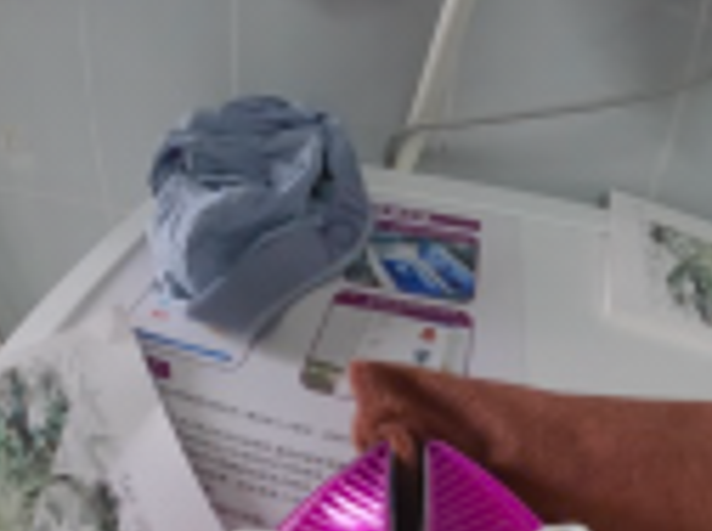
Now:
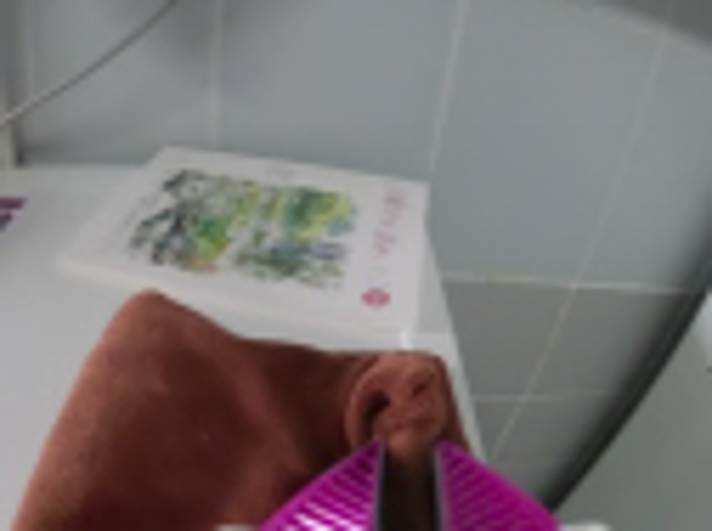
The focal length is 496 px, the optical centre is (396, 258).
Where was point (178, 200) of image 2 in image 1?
[679, 258]
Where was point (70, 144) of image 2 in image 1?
[493, 162]
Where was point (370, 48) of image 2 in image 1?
out of view
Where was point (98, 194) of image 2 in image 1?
[572, 233]
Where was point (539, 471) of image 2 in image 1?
out of view
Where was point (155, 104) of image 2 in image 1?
[609, 145]
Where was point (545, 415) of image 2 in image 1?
out of view
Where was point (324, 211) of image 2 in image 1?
out of view
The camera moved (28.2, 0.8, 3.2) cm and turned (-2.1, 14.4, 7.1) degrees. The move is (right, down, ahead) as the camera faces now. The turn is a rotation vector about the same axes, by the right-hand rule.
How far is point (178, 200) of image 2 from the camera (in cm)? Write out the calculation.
Match in image 1: (679, 258)
Lens distortion: too large to triangulate
Estimated depth ~ 33.9 cm
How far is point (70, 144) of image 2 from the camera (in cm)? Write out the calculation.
Match in image 1: (493, 162)
Lens distortion: too large to triangulate
Estimated depth ~ 39.5 cm
